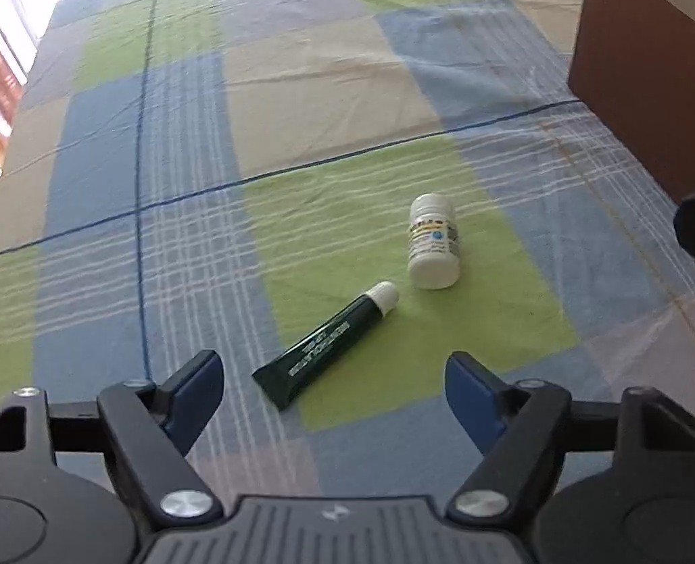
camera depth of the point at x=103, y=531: 5.4 centimeters
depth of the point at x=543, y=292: 26.4 centimeters
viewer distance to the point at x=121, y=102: 38.0 centimeters
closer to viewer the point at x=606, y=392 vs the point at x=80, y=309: The point at x=606, y=392
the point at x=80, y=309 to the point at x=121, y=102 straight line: 20.3 centimeters
